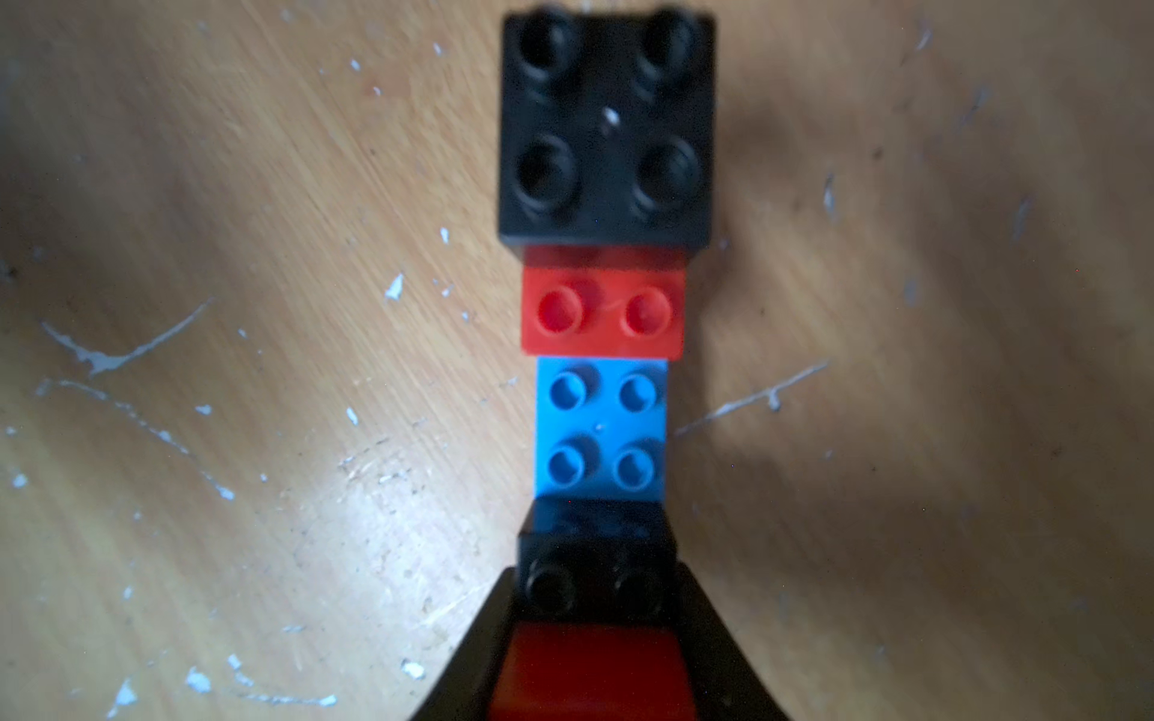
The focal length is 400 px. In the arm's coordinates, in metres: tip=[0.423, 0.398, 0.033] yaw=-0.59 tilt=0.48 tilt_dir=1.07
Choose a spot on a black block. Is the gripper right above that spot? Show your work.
Black block: at (622, 551)
Going straight down, the gripper lands at: (584, 587)
Offset right in the image ~ 0.007 m
Offset up in the image ~ 0.017 m
Image right, in the arm's axes = (cos(yaw), sin(yaw)) = (cos(-0.59), sin(-0.59)) = (0.831, -0.556)
Image up, in the arm's axes = (-sin(yaw), cos(yaw)) = (0.556, 0.831)
Move = offset right * image right + offset up * image up = 0.007 * (0.831, -0.556) + 0.017 * (0.556, 0.831) = (0.015, 0.010) m
Target = tip + move = (0.423, 0.398) + (0.015, 0.010) = (0.438, 0.408) m
Length of the move = sqrt(0.015**2 + 0.010**2) = 0.018 m
Lined up (within 0.02 m)? 0.018 < 0.02, so yes
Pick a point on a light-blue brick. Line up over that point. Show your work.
Light-blue brick: at (598, 396)
Going straight down, the gripper lands at: (584, 587)
Offset right in the image ~ 0.003 m
Offset up in the image ~ 0.043 m
Image right, in the arm's axes = (cos(yaw), sin(yaw)) = (cos(-0.59), sin(-0.59)) = (0.831, -0.556)
Image up, in the arm's axes = (-sin(yaw), cos(yaw)) = (0.556, 0.831)
Move = offset right * image right + offset up * image up = 0.003 * (0.831, -0.556) + 0.043 * (0.556, 0.831) = (0.026, 0.034) m
Target = tip + move = (0.423, 0.398) + (0.026, 0.034) = (0.449, 0.432) m
Length of the move = sqrt(0.026**2 + 0.034**2) = 0.043 m
Already lined up (within 0.02 m)? 0.043 >= 0.02, so no
